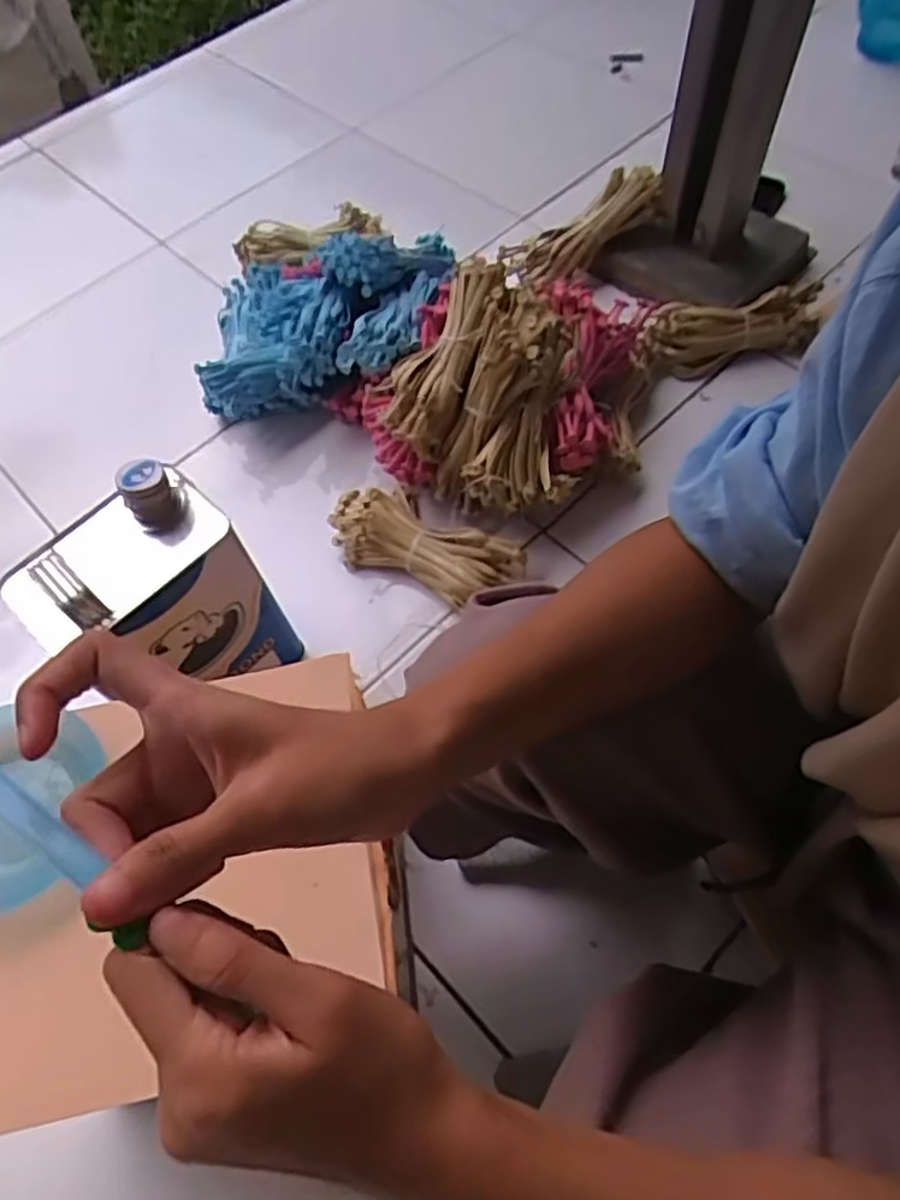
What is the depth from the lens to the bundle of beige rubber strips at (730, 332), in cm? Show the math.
Opposite edges: (637, 347), (823, 319)
Real size across the line of sight: about 23.3 cm
Size in pixels = sqrt((823 - 637)^2 + (347 - 319)^2) = 188 px
Focal length: about 760 px
Depth = focal length * real size / size in pixels = 760 * 23.3 / 188 = 94.2 cm
